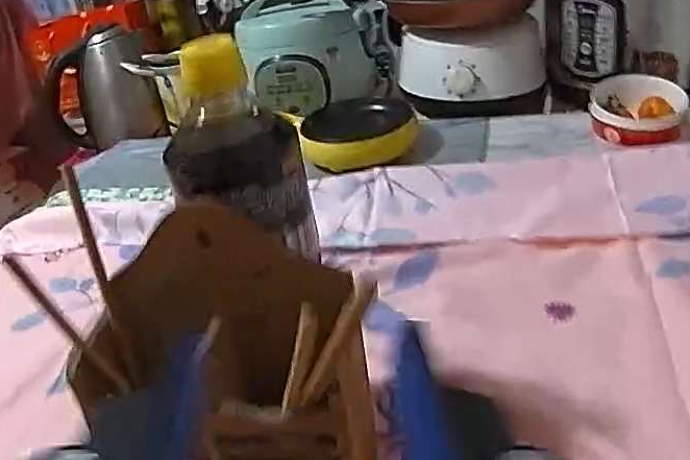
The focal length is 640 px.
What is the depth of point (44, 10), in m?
2.42
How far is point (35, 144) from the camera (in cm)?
223.6
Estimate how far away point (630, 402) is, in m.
0.36
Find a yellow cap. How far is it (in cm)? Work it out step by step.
Location: (213, 66)
Edges: (179, 72), (242, 59)
Apparent span = √((242 − 179)² + (72 − 59)²) = 64 px
Real span ≈ 3.4 cm
Distance from the camera = focal length × real span ÷ apparent span = 640 × 3.4 ÷ 64 = 34.0 cm
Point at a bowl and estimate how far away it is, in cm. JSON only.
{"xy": [612, 127], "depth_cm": 64.6}
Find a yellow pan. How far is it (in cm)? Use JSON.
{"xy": [363, 131], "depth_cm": 78.1}
